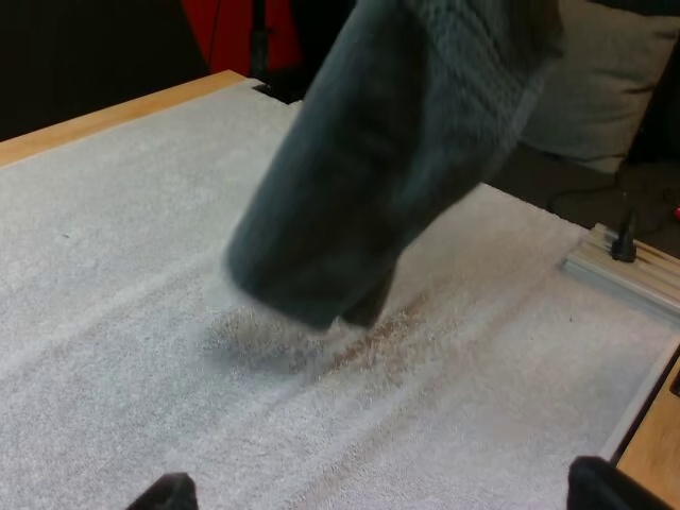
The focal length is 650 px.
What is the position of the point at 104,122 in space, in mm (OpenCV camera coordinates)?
(-279, -161, 730)

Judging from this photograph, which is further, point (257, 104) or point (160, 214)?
point (257, 104)

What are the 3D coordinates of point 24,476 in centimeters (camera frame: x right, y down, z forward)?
(-19.9, 12.8, 39.5)

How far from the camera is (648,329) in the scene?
0.55 metres

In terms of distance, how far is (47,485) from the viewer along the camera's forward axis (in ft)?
1.28

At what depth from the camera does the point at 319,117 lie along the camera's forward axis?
32.2cm

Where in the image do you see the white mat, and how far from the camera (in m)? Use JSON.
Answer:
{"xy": [128, 267], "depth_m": 0.534}

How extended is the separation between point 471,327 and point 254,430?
19.7 cm

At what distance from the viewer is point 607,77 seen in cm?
107.6

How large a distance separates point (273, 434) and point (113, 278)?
19.4 cm

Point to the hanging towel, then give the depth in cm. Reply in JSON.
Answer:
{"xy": [383, 160], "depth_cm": 32.8}

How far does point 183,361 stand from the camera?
1.533 ft

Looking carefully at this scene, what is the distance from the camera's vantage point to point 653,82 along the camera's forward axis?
1092 millimetres

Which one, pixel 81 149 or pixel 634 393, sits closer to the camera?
pixel 634 393

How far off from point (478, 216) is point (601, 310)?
0.16 metres

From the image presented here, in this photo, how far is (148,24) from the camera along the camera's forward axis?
88.5cm

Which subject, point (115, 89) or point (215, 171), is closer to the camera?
point (215, 171)

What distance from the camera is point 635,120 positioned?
110.7cm

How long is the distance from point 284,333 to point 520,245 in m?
0.26
